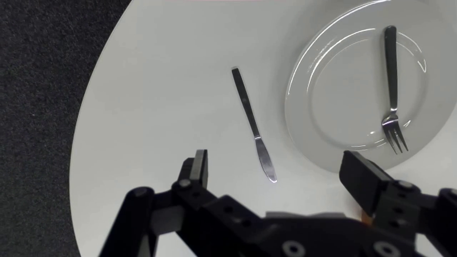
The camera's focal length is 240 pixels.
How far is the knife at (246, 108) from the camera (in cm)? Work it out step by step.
True size ≈ 20.0 cm
Edge pixels: (232, 68), (273, 182)
Size in the image = √((273 − 232)² + (182 − 68)²) = 121 px
Depth = focal length × true size / size in the image = 240 × 20.0 / 121 = 39.7 cm
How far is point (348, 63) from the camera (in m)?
0.35
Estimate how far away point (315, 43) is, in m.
0.33
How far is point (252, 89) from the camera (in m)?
0.36
